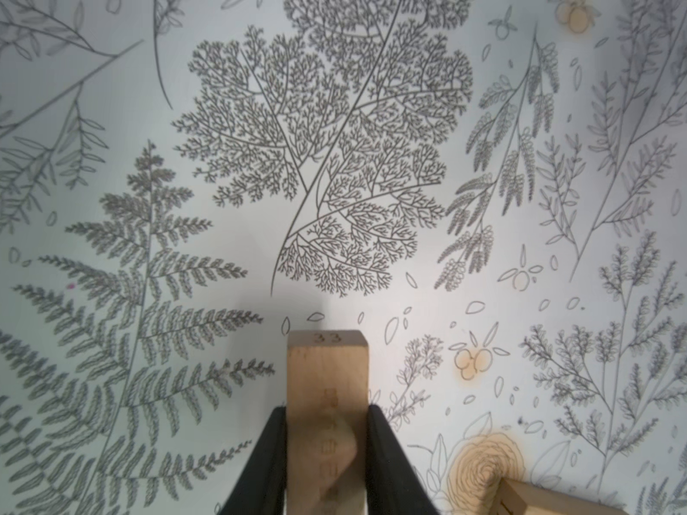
Tell me the distance between the camera and pixel x=109, y=24.
Answer: 91 mm
Compare the depth of pixel x=4, y=247 and pixel x=611, y=347; which is closer to the camera?
Answer: Pixel x=4, y=247
does pixel x=413, y=474 sit closer to the lens than pixel x=284, y=127 does
Reply YES or NO.
Answer: YES
Let me check the distance from pixel x=110, y=57 to pixel x=611, y=347.
Answer: 236 mm
What depth does the camera see pixel x=226, y=47 at?
Answer: 99 mm
